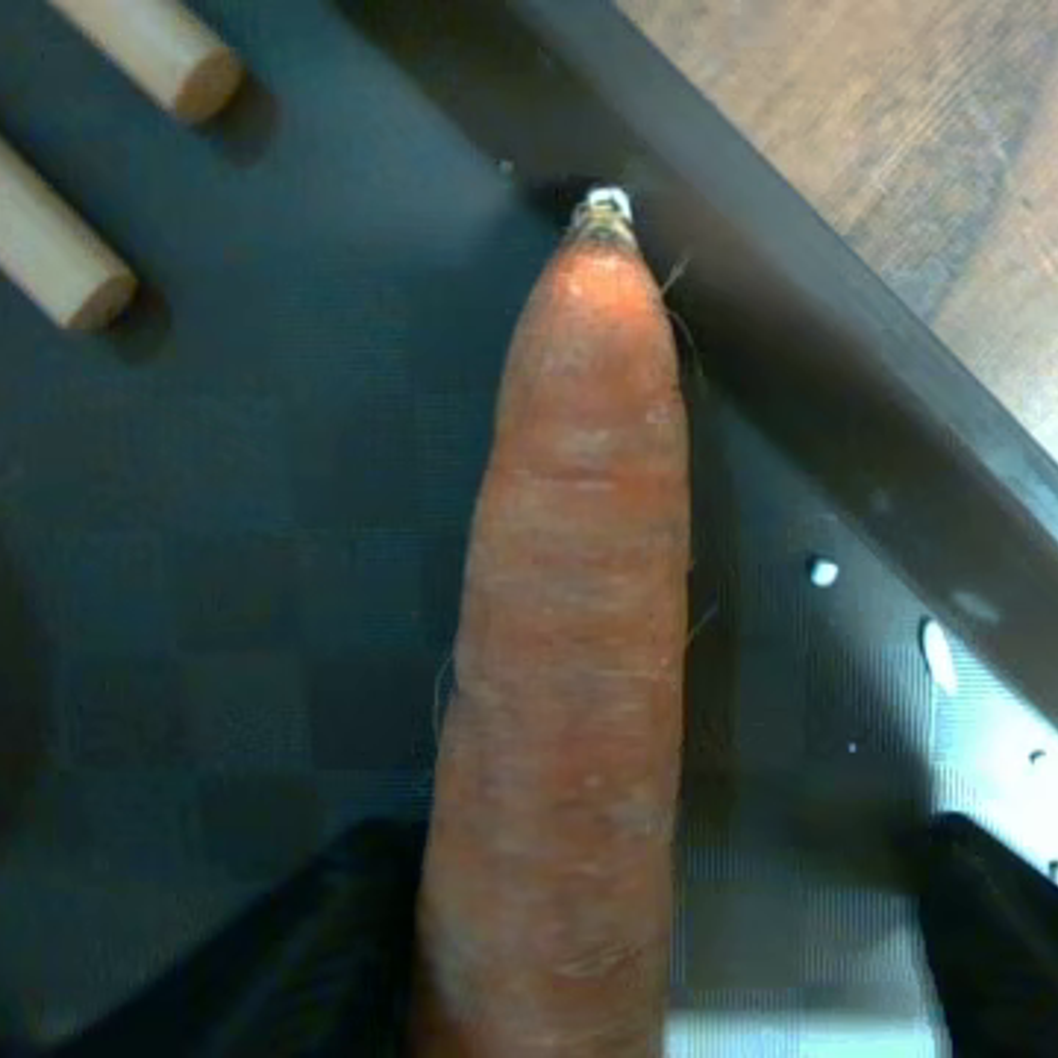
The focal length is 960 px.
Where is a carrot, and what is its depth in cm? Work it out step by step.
Pixel: (545, 897)
Opposite edges: (463, 620), (684, 631)
Size in pixels = √((684 − 463)² + (631 − 620)²) = 221 px
True size ≈ 1.8 cm
Depth = focal length × true size ÷ size in pixels = 960 × 1.8 ÷ 221 = 7.8 cm
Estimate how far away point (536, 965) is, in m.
0.075
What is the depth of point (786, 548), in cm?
9.1
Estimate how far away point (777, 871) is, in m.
0.098
